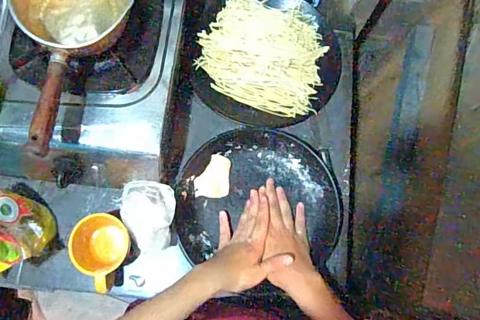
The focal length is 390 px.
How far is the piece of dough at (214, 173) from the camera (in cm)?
64.2
